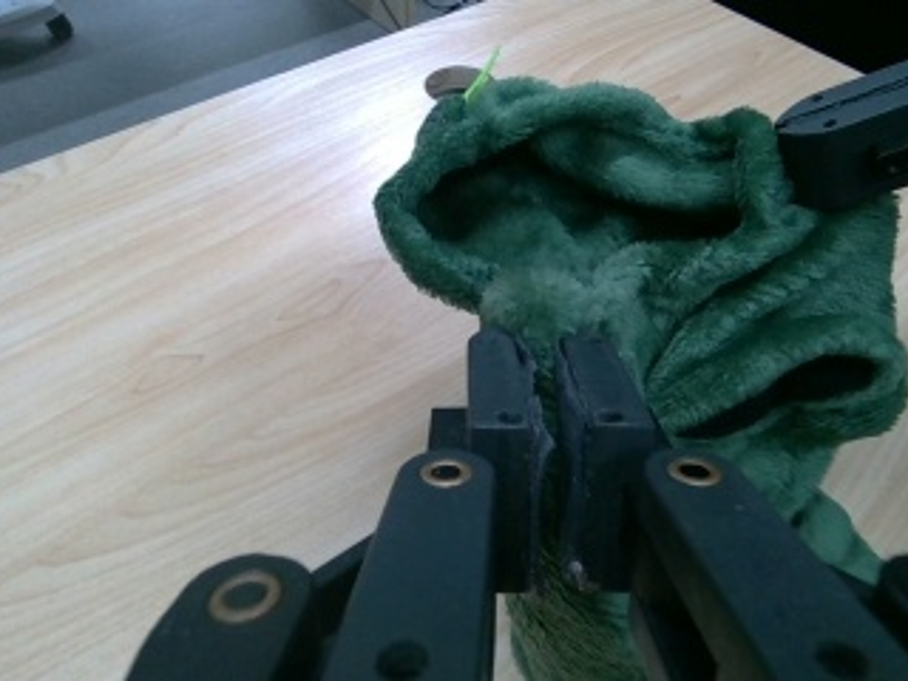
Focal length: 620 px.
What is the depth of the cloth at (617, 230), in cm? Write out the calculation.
True size ≈ 13.1 cm
Edge pixels: (429, 115), (904, 405)
Size in pixels = sqrt((904 - 429)^2 + (405 - 115)^2) = 557 px
Depth = focal length * true size / size in pixels = 620 * 13.1 / 557 = 14.6 cm
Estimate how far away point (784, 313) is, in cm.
14.1
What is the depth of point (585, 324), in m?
0.103
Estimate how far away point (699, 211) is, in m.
0.154
